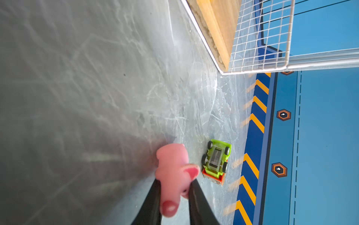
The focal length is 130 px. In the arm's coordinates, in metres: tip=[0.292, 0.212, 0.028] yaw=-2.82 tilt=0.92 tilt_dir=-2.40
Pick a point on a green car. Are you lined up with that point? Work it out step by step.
Green car: pixel (216, 159)
Where the gripper would land if lowered vertically: (155, 170)
Offset right in the image: about 0.095 m
Offset up in the image: about -0.024 m, after correcting for the viewing angle (in raw pixels, the point is above the landing spot)
Image right, in the arm's axes = (cos(yaw), sin(yaw)) = (cos(-2.82), sin(-2.82)) = (-0.949, -0.316)
Image up, in the arm's axes = (-sin(yaw), cos(yaw)) = (0.316, -0.949)
Move = offset right * image right + offset up * image up = 0.095 * (-0.949, -0.316) + (-0.024) * (0.316, -0.949) = (-0.098, -0.007) m
New position = tip + move = (0.292, 0.212) + (-0.098, -0.007) = (0.194, 0.205) m
Length of the move = sqrt((-0.098)^2 + (-0.007)^2) = 0.098 m
Lined up (within 0.02 m)? 0.098 >= 0.02, so no
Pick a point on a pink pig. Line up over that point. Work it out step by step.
Pink pig: pixel (172, 167)
Where the gripper would land if lowered vertically: (155, 170)
Offset right in the image: about -0.006 m, after correcting for the viewing angle (in raw pixels, the point is right of the landing spot)
Offset up in the image: about 0.015 m
Image right, in the arm's axes = (cos(yaw), sin(yaw)) = (cos(-2.82), sin(-2.82)) = (-0.949, -0.316)
Image up, in the arm's axes = (-sin(yaw), cos(yaw)) = (0.316, -0.949)
Move = offset right * image right + offset up * image up = -0.006 * (-0.949, -0.316) + 0.015 * (0.316, -0.949) = (0.010, -0.012) m
New position = tip + move = (0.292, 0.212) + (0.010, -0.012) = (0.302, 0.200) m
Length of the move = sqrt(0.010^2 + (-0.012)^2) = 0.016 m
Already lined up (within 0.02 m)? 0.016 < 0.02, so yes
